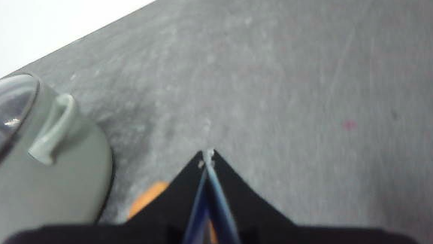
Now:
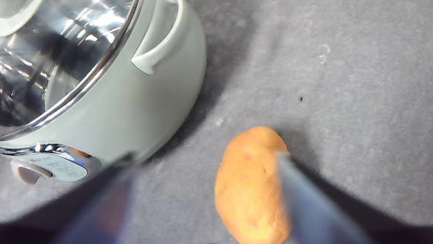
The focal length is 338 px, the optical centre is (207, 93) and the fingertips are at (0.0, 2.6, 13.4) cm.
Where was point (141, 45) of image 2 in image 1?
[38, 139]
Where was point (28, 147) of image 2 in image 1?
out of view
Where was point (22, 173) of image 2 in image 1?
out of view
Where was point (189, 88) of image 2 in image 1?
[96, 187]
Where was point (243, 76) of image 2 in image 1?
[147, 165]
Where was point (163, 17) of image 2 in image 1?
[57, 116]
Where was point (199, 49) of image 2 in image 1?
[102, 149]
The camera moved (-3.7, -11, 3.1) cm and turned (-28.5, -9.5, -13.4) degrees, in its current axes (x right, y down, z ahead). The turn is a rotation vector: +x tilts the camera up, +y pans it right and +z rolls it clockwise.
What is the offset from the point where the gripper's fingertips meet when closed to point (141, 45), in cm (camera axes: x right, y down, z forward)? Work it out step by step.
In image 1: (38, 139)
Lens distortion: small
Without the rotation = (38, 139) rotated by (28.5, 9.5, 13.4) degrees = (107, -67)
Shift in y = -67 − 45 = -112 px
Pixels from centre = -67 − 93 = -160 px
Depth = (focal length × move down − pixels from centre × move ahead) / shift = (338 × (-11) − (-160) × 3.1) / (-112) = (-3718 − (-496)) / (-112) = -3222 / (-112) = 28.8 cm
Right of the camera = (x − centre x) × depth / focal length = (141 − 207) × 28.8 / 338 = -5.6 cm
Down from the camera = (y − centre y) × depth / focal length = (45 − 93) × 28.8 / 338 = -4.1 cm
From the fingertips = (right, down, depth) − fingertips = (-5.6, -4.1, 28.8) − (0.0, 2.6, 13.4) = (-5.6, -6.7, 15.4) cm
If I closed now, would that point be between the fingertips? no
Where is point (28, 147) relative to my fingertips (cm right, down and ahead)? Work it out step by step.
In image 1: out of view, so can't triangulate
Estimated depth ≈ 28.8 cm
Right of the camera ≈ -15.1 cm
Down from the camera ≈ 4.5 cm
From the fingertips = (right, down, depth) − fingertips = (-15.1, 4.5, 28.8) − (0.0, 2.6, 13.4) = (-15.1, 1.9, 15.4) cm
If I closed now, would that point be between the fingertips? no
